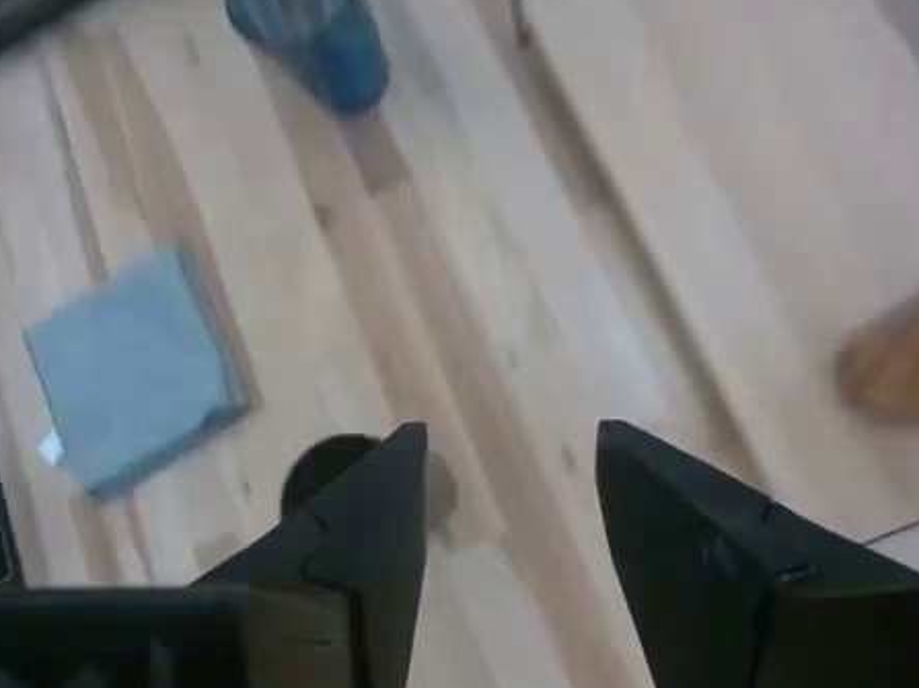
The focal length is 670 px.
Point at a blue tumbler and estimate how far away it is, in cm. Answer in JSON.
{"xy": [297, 7], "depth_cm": 42.3}
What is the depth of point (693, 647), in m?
0.074
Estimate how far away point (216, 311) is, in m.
0.518
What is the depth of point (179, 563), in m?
0.490
